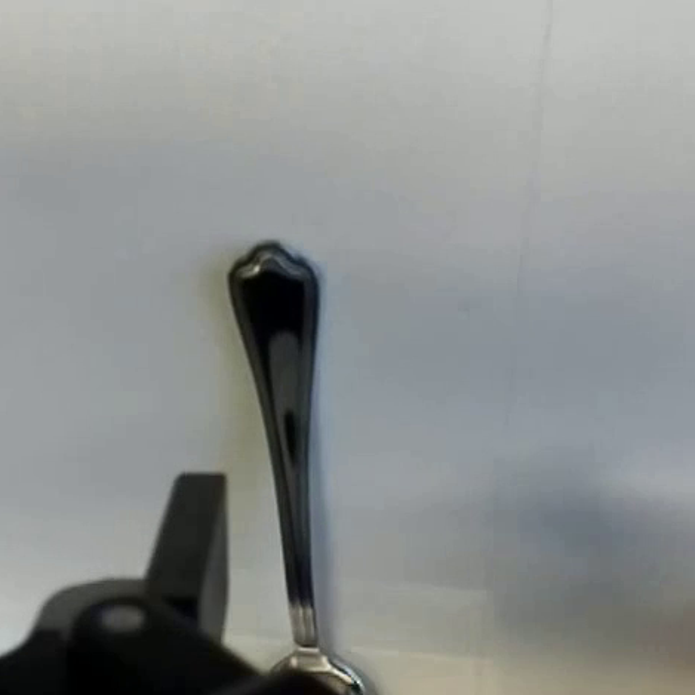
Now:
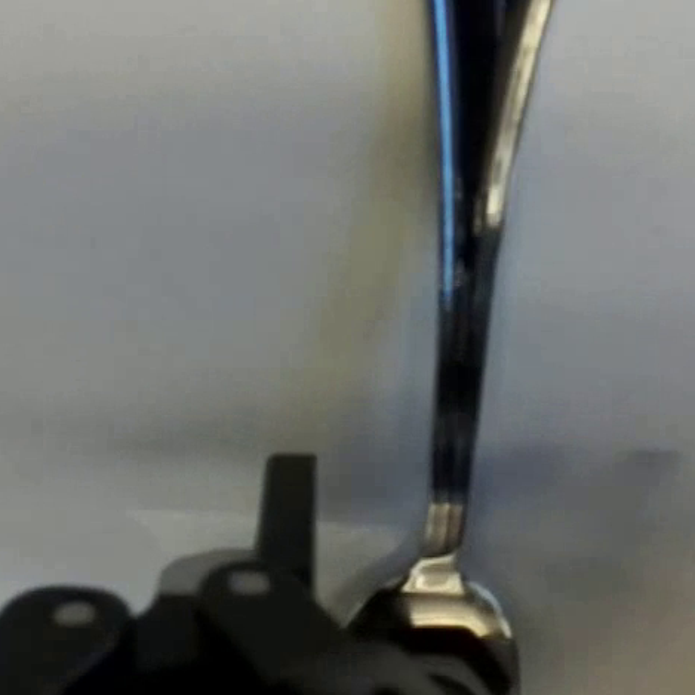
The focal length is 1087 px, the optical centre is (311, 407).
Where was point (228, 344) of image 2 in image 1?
[162, 517]
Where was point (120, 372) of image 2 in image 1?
[100, 533]
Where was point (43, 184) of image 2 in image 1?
[44, 433]
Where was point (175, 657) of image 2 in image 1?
on the gripper
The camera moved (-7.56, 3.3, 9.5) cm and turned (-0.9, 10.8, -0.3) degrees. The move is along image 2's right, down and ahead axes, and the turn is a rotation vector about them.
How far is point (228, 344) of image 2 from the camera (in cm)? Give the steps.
In image 1: (162, 517)
Lens distortion: small
Corrected for the turn = (162, 517) rotated by (0.9, -10.8, 0.3) degrees = (-55, 503)
Shift in x = -55 − 228 = -283 px
Pixels from centre = -55 − 311 = -366 px
Depth = (focal length × move right − pixels from centre × move ahead) ÷ shift = (1087 × (-7.56) − (-366) × 9.5) ÷ (-283) = (-8217.72 − (-3477)) ÷ (-283) = -4740.72 ÷ (-283) = 16.8 cm
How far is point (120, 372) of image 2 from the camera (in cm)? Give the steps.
In image 1: (100, 533)
Lens distortion: small
Corrected for the turn = (100, 533) rotated by (0.9, -10.8, 0.3) degrees = (-124, 521)
Shift in x = -124 − 120 = -244 px
Pixels from centre = -124 − 311 = -435 px
Depth = (focal length × move right − pixels from centre × move ahead) ÷ shift = (1087 × (-7.56) − (-435) × 9.5) ÷ (-244) = (-8217.72 − (-4132.5)) ÷ (-244) = -4085.22 ÷ (-244) = 16.7 cm
